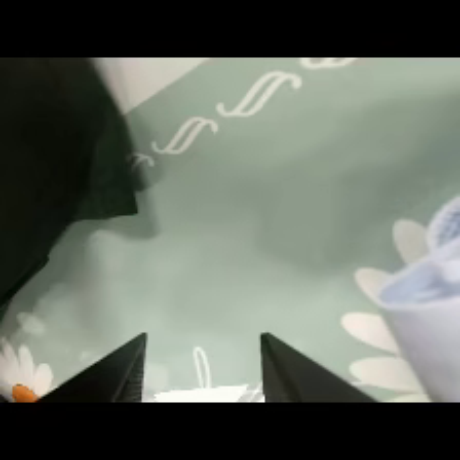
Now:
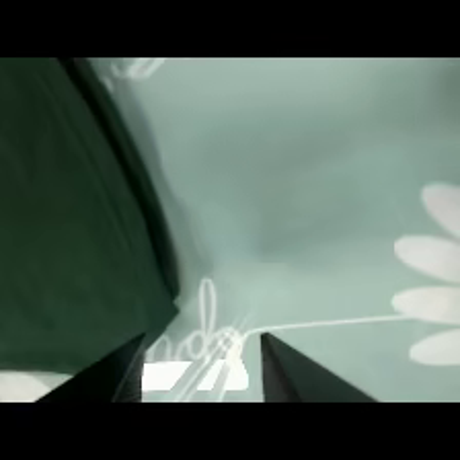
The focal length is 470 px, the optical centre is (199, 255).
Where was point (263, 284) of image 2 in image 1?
[244, 345]
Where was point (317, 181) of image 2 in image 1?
[272, 260]
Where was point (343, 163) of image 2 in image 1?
[290, 245]
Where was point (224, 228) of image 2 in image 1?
[205, 299]
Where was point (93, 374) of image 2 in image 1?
on the gripper
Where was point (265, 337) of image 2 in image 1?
on the gripper
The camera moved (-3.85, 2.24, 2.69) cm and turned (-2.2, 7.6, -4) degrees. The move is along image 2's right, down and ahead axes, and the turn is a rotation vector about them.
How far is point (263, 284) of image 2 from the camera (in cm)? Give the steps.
Match in image 1: (244, 345)
Lens distortion: small
With the camera's turn undone = (244, 345) rotated by (2.2, -7.6, 4) degrees = (176, 327)
Shift in x = 176 - 263 = -87 px
Pixels from centre = 176 - 199 = -23 px
Depth = (focal length * move right - pixels from centre * move ahead) / shift = (470 * (-3.85) - (-23) * 2.69) / (-87) = (-1809.5 - (-61.87)) / (-87) = -1747.63 / (-87) = 20.1 cm
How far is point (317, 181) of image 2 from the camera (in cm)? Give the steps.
Match in image 1: (272, 260)
Lens distortion: small
With the camera's turn undone = (272, 260) rotated by (2.2, -7.6, 4) degrees = (209, 245)
Shift in x = 209 - 317 = -108 px
Pixels from centre = 209 - 199 = 10 px
Depth = (focal length * move right - pixels from centre * move ahead) / shift = (470 * (-3.85) - 10 * 2.69) / (-108) = (-1809.5 - 26.9) / (-108) = -1836.4 / (-108) = 17.0 cm
